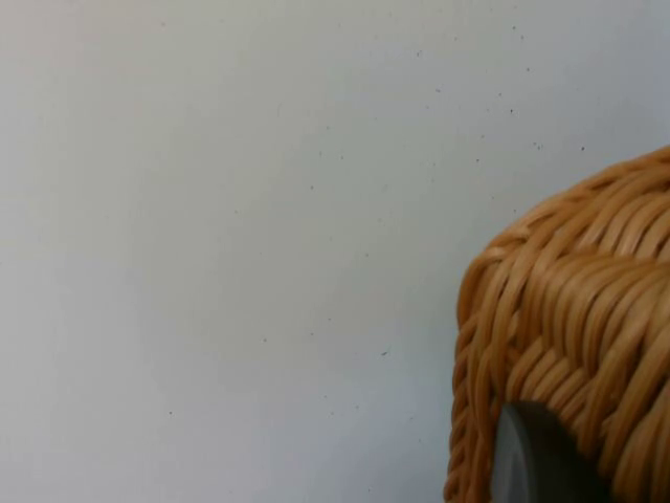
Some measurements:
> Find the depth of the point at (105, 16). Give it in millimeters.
around 206 millimetres
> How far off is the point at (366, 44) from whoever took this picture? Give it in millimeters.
around 257 millimetres
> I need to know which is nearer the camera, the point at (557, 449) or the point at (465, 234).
the point at (557, 449)
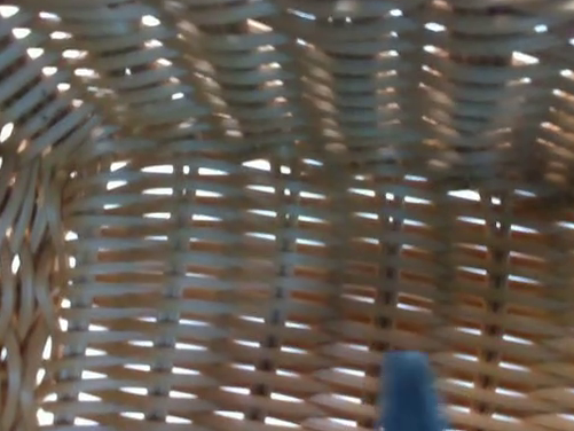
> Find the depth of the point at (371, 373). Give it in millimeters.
around 173 millimetres
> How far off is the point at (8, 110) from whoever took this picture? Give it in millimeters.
around 157 millimetres
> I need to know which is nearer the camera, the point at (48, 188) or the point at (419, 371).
the point at (419, 371)
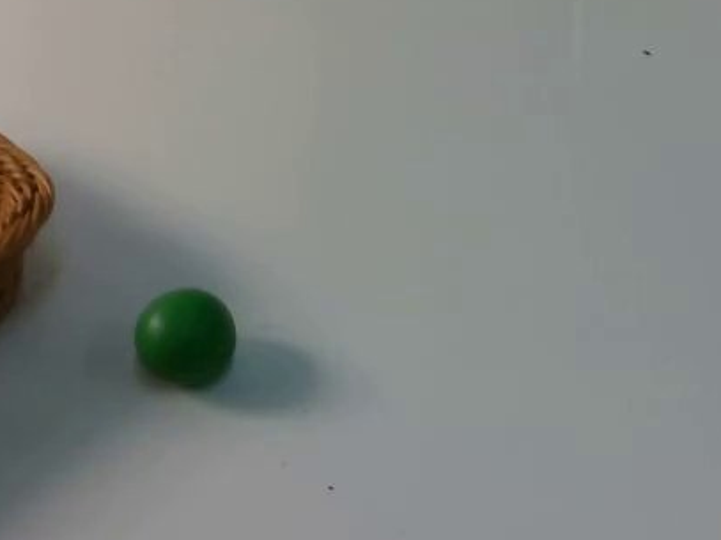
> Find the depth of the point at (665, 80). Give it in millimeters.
around 663 millimetres
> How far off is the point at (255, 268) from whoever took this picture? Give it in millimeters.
around 555 millimetres
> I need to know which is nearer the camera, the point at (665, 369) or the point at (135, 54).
the point at (665, 369)
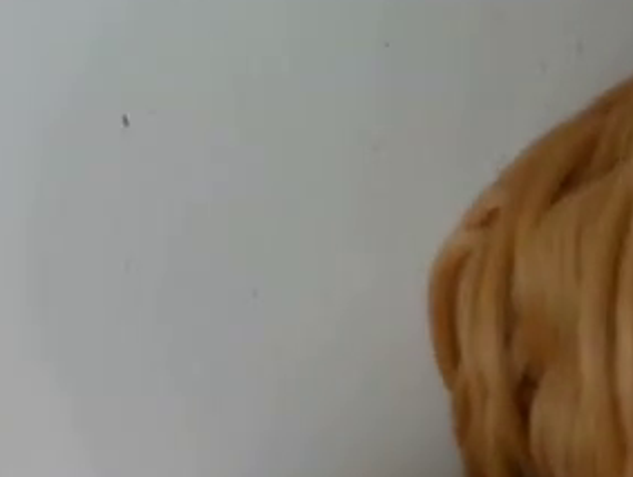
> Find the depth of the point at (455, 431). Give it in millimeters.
around 173 millimetres
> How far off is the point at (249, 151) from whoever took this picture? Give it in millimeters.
around 159 millimetres
